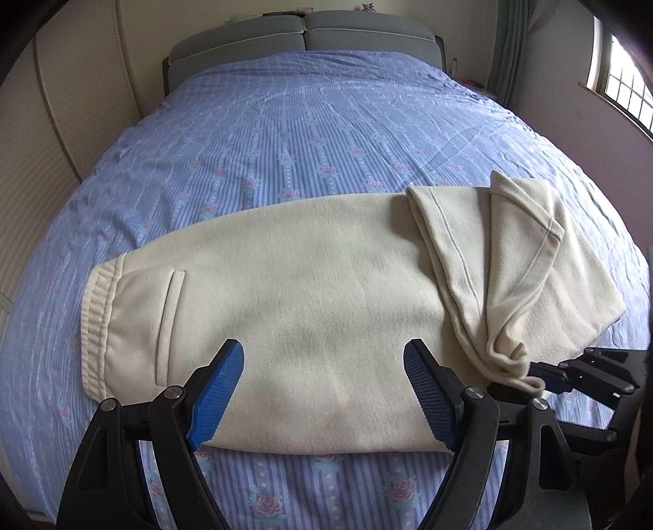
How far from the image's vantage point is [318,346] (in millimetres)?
173

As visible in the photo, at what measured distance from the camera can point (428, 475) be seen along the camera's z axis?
129 millimetres

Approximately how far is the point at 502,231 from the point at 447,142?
273 mm

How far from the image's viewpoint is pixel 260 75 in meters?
0.798

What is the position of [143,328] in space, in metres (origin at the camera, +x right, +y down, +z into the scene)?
(-0.154, 0.044, 0.170)

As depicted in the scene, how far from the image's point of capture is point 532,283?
0.167 m

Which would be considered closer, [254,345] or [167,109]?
[254,345]

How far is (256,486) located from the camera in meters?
0.131

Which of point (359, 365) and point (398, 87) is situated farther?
point (398, 87)

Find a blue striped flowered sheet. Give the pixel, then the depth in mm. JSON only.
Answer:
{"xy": [326, 122], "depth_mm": 405}

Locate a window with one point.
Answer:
[620,77]

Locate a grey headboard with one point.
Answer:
(302, 29)

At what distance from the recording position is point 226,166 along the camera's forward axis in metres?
0.332

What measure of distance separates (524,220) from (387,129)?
29.8 centimetres

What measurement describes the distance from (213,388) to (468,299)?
0.656 ft

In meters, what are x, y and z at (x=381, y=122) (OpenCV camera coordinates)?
(0.110, -0.298, 0.409)

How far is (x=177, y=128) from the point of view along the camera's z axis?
1.631 ft

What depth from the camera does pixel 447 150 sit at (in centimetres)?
35.9

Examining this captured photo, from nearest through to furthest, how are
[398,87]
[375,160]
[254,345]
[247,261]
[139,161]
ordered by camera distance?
[254,345], [247,261], [375,160], [139,161], [398,87]

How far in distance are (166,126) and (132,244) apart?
1.841 feet
